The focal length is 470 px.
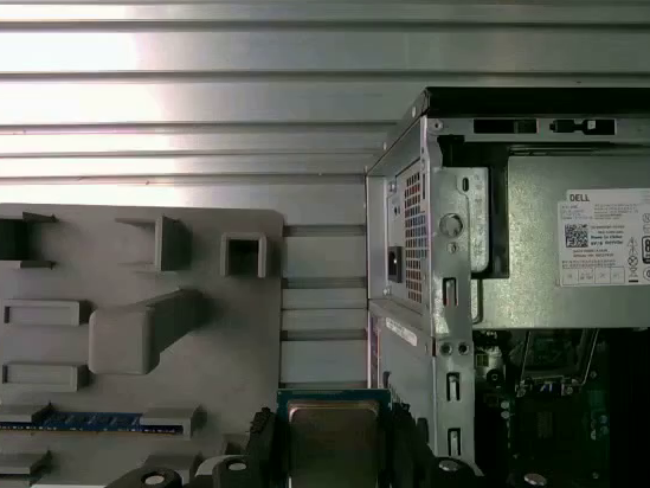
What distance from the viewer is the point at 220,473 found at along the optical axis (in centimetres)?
10.3

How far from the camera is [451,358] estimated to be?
186 mm

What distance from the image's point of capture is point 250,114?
358 mm

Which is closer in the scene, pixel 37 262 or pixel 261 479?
pixel 261 479

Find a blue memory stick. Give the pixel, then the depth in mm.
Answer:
(88, 423), 330 mm

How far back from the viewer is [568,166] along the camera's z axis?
0.693ft

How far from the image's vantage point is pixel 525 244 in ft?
0.68

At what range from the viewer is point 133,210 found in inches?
13.78

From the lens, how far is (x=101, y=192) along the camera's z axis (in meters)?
0.35

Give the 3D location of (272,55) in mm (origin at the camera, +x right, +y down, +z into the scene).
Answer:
(-41, -146, 361)

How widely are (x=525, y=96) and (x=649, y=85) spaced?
0.27 meters

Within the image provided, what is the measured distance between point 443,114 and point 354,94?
0.18m

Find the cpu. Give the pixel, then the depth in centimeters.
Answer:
(330, 445), 14.7 centimeters

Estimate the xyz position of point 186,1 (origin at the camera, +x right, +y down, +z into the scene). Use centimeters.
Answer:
(-10.8, -18.8, 35.9)

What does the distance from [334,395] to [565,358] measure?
0.22m

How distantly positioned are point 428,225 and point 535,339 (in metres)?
0.18

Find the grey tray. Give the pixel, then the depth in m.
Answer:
[130,336], 0.207 m

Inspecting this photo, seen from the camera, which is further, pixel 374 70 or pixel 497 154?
pixel 374 70

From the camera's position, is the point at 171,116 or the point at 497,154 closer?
the point at 497,154

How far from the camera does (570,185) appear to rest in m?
0.21
